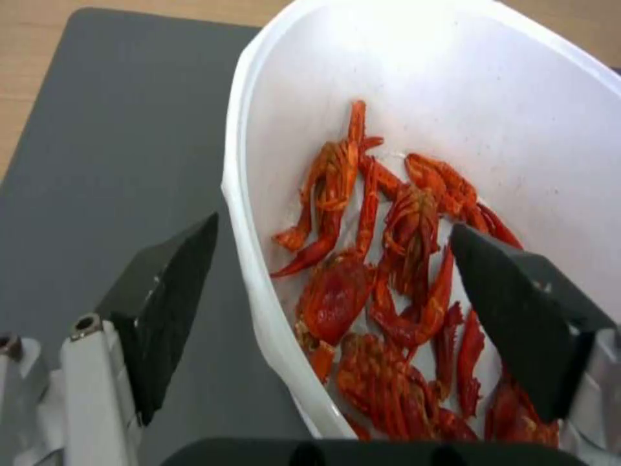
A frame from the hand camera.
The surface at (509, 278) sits four inches from the camera.
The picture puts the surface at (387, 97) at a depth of nine inches.
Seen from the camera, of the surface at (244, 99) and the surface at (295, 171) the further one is the surface at (295, 171).
